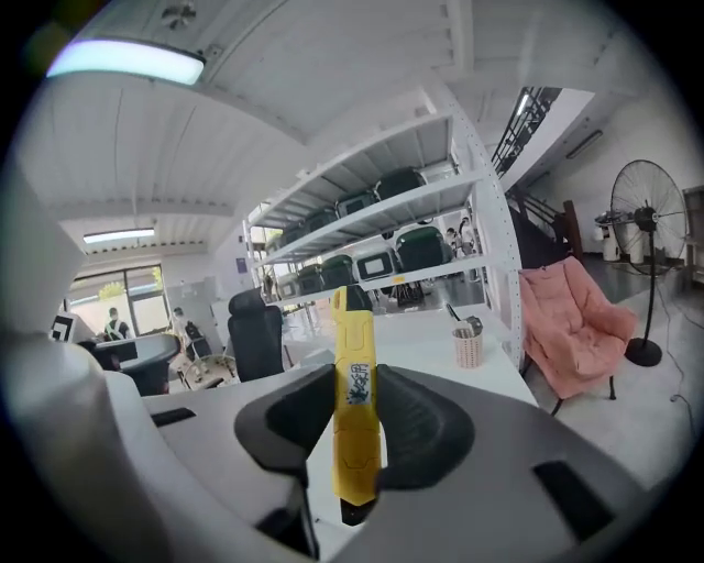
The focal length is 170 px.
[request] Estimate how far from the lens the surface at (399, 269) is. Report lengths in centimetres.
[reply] That's 114.4 centimetres.
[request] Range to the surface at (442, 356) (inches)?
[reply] About 20.3 inches from the camera.
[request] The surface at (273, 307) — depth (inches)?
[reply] 42.9 inches, roughly.
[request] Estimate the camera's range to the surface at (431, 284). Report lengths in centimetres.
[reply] Roughly 497.9 centimetres.
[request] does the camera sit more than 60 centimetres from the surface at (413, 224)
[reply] yes
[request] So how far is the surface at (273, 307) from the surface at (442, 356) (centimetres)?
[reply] Around 104.0 centimetres, point to point.
